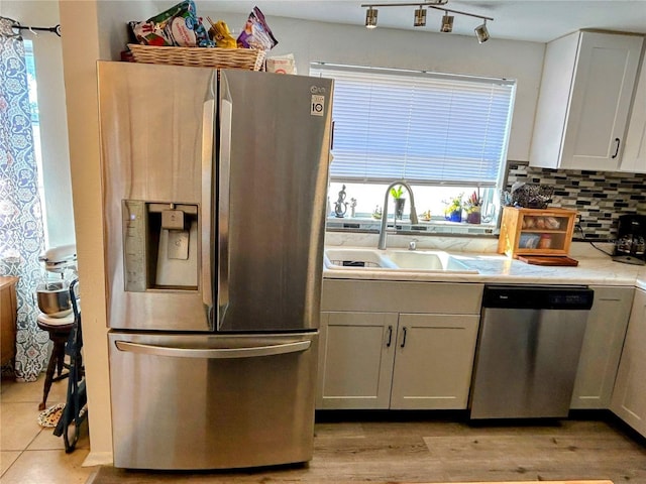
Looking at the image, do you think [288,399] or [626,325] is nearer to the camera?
[288,399]

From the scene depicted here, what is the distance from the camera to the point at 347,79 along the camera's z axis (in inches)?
101

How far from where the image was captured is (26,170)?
92.0 inches

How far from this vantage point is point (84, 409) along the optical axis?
6.98 feet

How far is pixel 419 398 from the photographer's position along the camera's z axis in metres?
2.27

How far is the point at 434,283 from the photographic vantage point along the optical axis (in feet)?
7.01

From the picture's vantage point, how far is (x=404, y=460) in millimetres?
2051

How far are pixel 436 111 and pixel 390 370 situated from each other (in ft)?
5.41

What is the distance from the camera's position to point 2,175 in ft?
7.50

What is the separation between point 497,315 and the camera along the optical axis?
7.09 ft

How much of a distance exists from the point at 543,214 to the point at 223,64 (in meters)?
2.08

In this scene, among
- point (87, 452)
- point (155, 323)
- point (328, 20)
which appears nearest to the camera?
point (155, 323)

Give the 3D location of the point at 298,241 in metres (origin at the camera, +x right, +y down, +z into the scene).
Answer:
(-0.10, 0.00, 1.66)

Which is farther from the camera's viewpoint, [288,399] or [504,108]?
[504,108]

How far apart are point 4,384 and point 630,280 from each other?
365 centimetres

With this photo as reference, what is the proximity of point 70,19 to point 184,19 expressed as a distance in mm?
405

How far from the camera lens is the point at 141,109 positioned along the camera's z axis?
149 cm

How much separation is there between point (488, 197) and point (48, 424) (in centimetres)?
295

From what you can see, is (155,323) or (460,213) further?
(460,213)

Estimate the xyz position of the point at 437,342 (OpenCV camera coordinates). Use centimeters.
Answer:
(61, 54, 221)

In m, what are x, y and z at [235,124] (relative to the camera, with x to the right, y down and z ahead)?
(-0.32, -0.44, 1.53)

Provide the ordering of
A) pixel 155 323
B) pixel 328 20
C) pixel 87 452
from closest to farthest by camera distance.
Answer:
pixel 155 323, pixel 87 452, pixel 328 20

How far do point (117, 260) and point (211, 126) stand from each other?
2.07 ft
